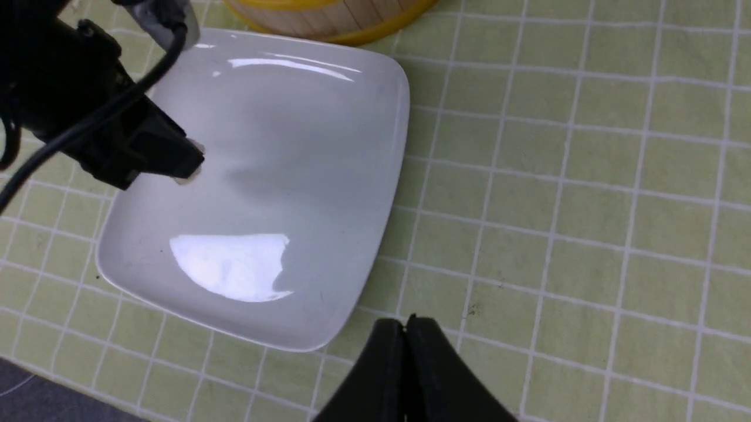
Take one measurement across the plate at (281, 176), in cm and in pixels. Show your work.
True span ≈ 23.8 cm
Edge pixels: (209, 327), (309, 41)
Apparent span = √((309 − 209)² + (327 − 41)²) = 303 px
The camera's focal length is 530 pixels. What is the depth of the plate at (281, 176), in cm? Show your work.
Depth = focal length × true span ÷ apparent span = 530 × 23.8 ÷ 303 = 41.6 cm
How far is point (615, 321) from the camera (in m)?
0.340
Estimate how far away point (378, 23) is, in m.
0.413
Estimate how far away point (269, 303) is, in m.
0.405
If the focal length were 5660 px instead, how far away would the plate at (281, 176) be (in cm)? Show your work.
Depth = focal length × true span ÷ apparent span = 5660 × 23.8 ÷ 303 = 444.6 cm
